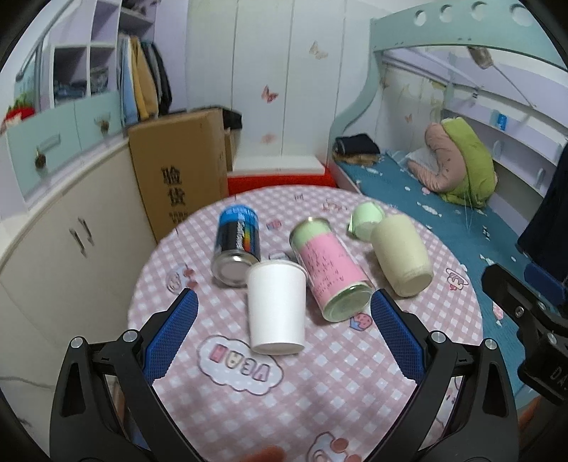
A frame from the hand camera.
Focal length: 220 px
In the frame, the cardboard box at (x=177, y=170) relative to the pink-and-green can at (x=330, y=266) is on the left.
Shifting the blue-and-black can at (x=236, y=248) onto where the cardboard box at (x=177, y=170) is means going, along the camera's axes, 17.8 inches to the left, 11.8 inches up and 26.6 inches forward.
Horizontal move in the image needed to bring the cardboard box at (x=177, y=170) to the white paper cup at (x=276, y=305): right.
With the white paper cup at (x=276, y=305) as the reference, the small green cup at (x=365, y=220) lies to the right in the picture.
